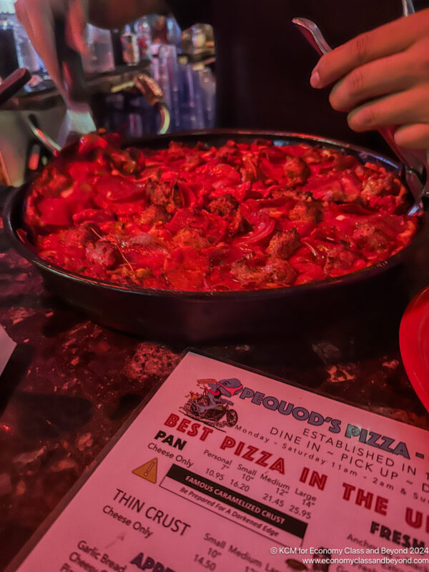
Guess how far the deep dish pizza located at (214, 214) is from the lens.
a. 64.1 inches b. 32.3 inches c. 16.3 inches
c
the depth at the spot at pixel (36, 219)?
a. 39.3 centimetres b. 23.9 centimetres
a
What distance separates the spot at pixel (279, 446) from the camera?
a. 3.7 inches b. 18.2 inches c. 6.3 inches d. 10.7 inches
d
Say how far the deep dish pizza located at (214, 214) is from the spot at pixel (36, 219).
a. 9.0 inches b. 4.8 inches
b
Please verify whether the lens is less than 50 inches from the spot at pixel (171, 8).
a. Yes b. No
a
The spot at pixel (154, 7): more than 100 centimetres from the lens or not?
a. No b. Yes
a
